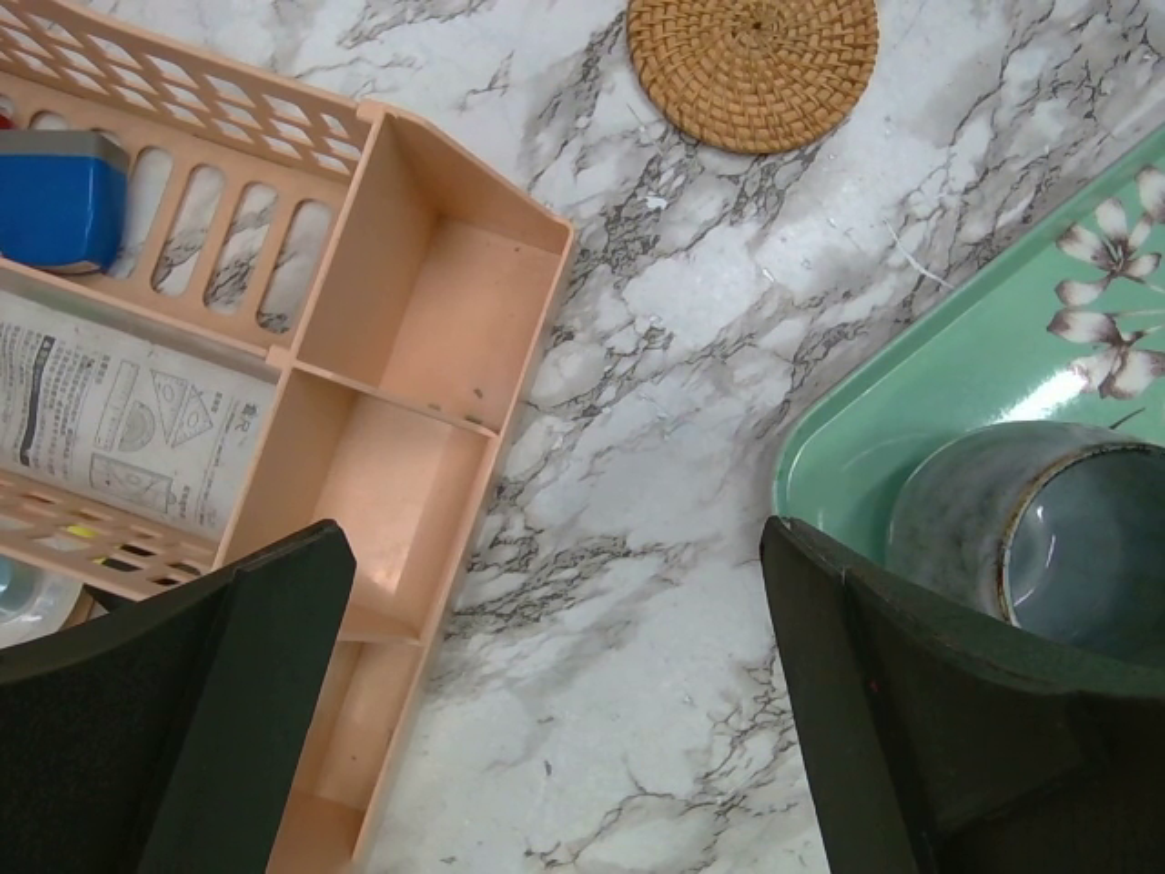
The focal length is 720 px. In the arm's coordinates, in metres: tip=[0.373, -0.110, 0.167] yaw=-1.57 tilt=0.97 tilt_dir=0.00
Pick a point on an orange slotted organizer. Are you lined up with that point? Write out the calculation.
Orange slotted organizer: pixel (410, 365)
Going straight down, the gripper lands at: (568, 523)
Offset right in the picture: about -0.066 m
Offset up in the picture: about 0.066 m
Picture right, in the arm's axes = (cos(yaw), sin(yaw)) = (cos(-1.57), sin(-1.57)) = (0.001, -1.000)
Picture up, in the arm's axes = (-sin(yaw), cos(yaw)) = (1.000, 0.001)
Move = offset right * picture right + offset up * picture up = -0.066 * (0.001, -1.000) + 0.066 * (1.000, 0.001) = (0.066, 0.066) m
New position = tip + move = (0.373, -0.110) + (0.066, 0.066) = (0.439, -0.044) m
Distance to move = sqrt(0.066^2 + 0.066^2) = 0.093 m
Lined up (within 0.02 m)? 0.093 >= 0.02, so no
